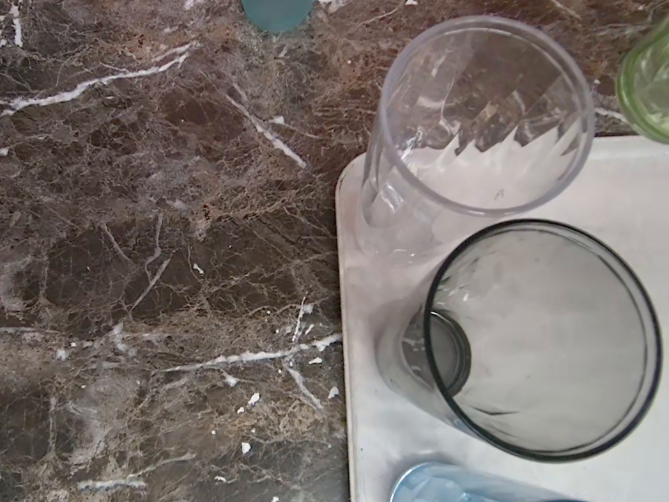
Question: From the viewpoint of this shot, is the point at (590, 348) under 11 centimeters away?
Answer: No.

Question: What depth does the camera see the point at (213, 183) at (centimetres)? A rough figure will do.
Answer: Approx. 32 centimeters.

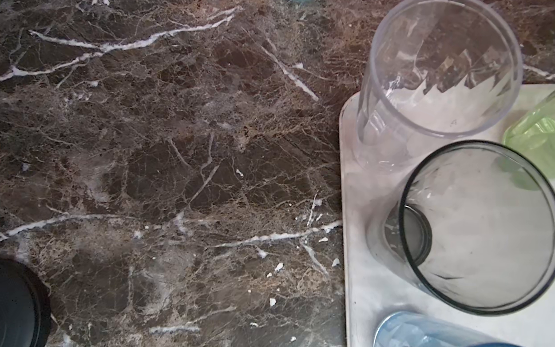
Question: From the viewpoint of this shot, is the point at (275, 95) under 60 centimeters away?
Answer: Yes.

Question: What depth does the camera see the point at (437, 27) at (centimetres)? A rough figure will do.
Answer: Approx. 19 centimeters.

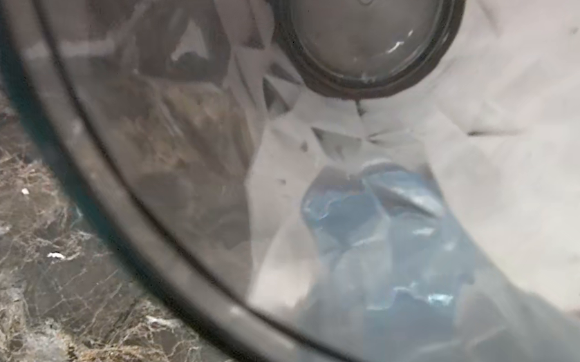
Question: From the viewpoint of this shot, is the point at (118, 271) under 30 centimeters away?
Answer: Yes.

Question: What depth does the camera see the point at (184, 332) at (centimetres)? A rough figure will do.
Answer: Approx. 20 centimeters.

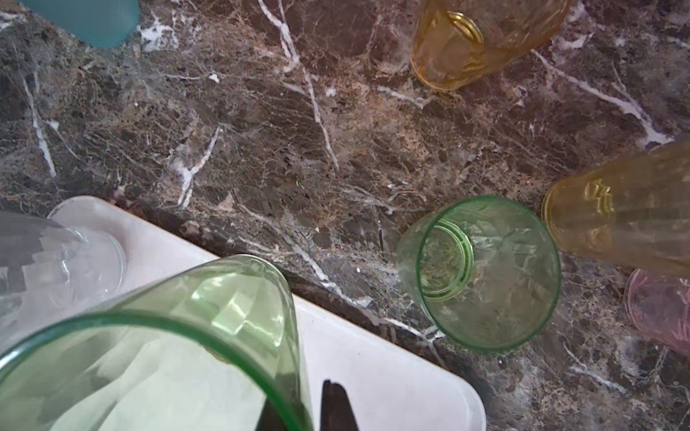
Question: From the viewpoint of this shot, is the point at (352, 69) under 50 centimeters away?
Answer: Yes.

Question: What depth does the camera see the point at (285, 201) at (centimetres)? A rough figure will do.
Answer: Approx. 29 centimeters.

